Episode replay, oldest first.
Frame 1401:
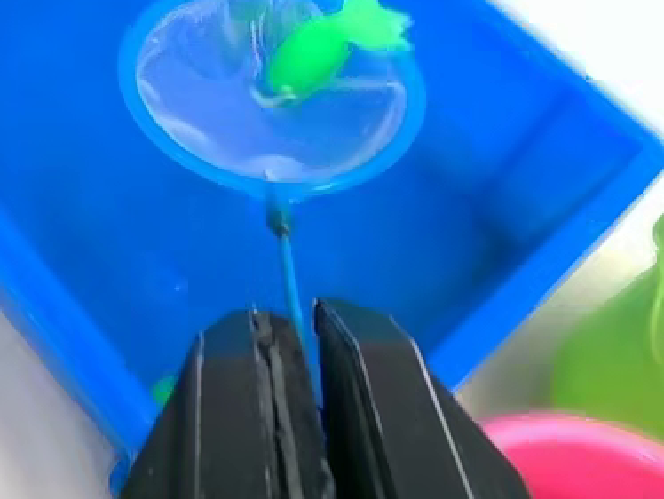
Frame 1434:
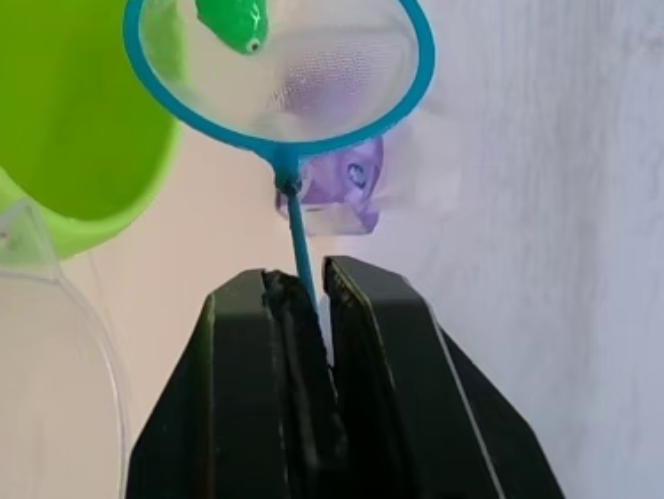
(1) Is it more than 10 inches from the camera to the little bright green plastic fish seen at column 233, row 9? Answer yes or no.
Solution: No.
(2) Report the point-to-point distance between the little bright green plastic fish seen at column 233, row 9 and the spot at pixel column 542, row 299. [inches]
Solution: Just about 25.2 inches.
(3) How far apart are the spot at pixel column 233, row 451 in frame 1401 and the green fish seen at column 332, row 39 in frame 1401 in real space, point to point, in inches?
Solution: They're about 6.0 inches apart.
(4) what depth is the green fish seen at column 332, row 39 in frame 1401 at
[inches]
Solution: Roughly 7.6 inches.
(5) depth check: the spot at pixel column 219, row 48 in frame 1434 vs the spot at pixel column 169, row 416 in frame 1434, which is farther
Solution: My answer is the spot at pixel column 219, row 48 in frame 1434.
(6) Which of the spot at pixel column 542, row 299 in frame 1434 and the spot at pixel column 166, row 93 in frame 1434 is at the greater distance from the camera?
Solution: I'd go with the spot at pixel column 542, row 299 in frame 1434.
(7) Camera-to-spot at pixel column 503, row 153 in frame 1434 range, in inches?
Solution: The depth is 27.8 inches.
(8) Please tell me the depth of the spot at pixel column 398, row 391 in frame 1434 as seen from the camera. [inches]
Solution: Roughly 2.5 inches from the viewpoint.
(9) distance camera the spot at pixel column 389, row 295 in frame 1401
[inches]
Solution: Around 9.7 inches.
